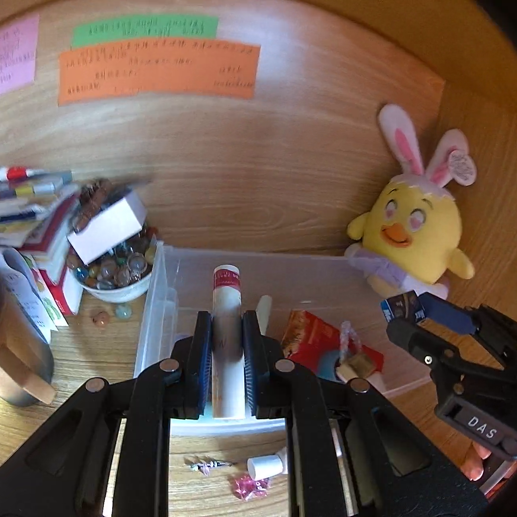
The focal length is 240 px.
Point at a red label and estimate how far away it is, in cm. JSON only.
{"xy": [227, 278], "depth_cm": 13.3}
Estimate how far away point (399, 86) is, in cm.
21.3
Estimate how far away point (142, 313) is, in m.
0.258
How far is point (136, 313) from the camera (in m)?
0.257
